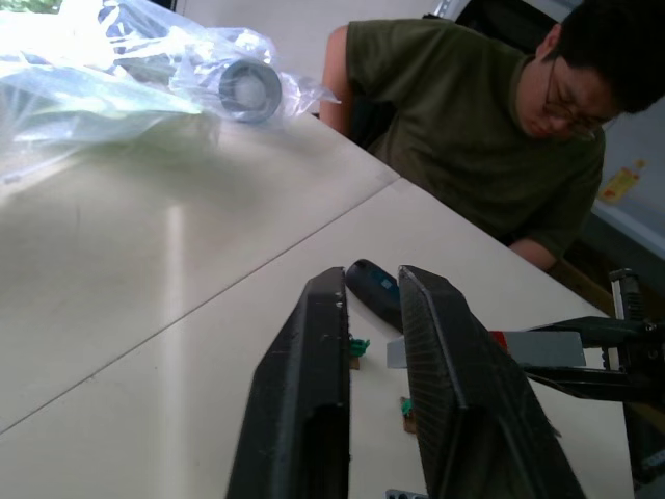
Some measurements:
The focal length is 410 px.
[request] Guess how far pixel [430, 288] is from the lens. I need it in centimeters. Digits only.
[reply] 8.0
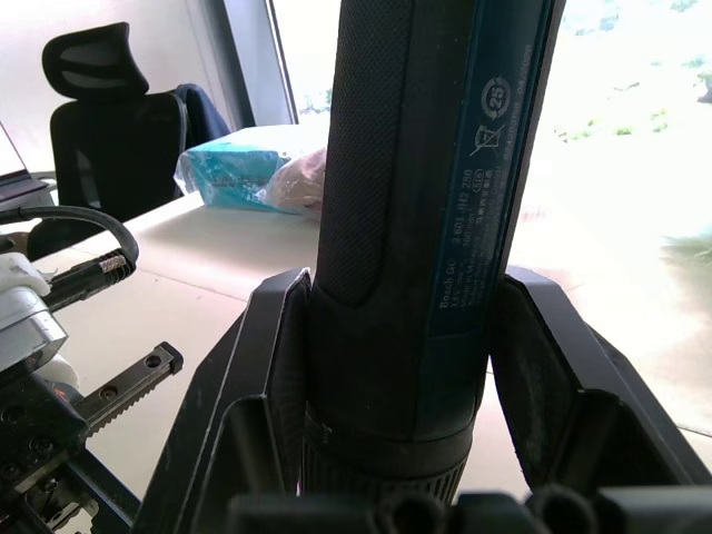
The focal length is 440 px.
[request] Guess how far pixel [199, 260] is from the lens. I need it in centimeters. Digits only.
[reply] 50.0
